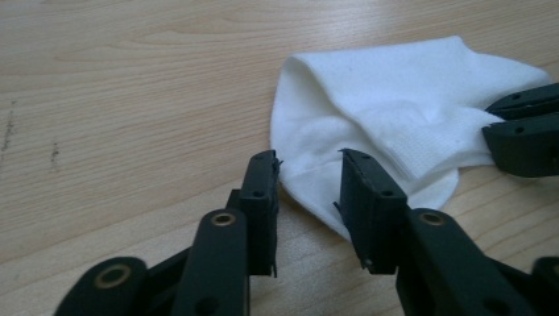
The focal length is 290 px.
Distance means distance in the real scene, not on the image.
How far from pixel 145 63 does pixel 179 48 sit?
0.020m

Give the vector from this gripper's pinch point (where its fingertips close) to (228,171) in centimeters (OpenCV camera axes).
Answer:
(-3.1, -0.2, 0.6)

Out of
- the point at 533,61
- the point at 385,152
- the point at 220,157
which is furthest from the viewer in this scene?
the point at 533,61

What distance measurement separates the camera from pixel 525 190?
0.380 feet

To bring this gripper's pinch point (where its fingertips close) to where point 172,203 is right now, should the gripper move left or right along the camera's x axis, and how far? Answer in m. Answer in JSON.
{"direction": "left", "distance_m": 0.052}

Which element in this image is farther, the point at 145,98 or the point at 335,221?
the point at 145,98

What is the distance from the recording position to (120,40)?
0.159m

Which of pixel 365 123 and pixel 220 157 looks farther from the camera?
pixel 220 157

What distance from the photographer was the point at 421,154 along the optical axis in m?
0.094

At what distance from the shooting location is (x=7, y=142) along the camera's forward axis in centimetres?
12.6

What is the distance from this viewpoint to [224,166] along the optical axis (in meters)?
0.121

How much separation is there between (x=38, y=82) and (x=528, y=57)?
0.256 m

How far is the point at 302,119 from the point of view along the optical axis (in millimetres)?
107

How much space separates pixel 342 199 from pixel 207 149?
6.4 cm

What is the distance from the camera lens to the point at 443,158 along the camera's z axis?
9.4 cm

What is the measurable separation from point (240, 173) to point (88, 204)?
2.40 inches

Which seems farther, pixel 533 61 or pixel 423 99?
pixel 533 61

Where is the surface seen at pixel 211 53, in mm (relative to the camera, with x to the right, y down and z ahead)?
(-37, -57, 154)

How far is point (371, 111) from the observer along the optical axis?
0.102m

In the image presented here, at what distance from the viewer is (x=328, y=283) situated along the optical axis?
99 millimetres

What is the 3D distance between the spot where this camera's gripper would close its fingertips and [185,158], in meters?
0.051

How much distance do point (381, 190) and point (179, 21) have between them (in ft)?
0.510

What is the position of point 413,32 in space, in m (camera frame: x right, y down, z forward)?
(0.076, -0.072, 0.163)

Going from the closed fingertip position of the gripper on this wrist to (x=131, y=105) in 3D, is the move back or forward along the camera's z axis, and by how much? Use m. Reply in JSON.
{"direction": "forward", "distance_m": 0.023}

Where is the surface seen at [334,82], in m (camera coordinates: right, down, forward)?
(0.020, -0.028, 0.105)

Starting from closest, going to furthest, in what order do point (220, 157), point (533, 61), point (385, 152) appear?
point (385, 152), point (220, 157), point (533, 61)

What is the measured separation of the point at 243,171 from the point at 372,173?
0.193ft
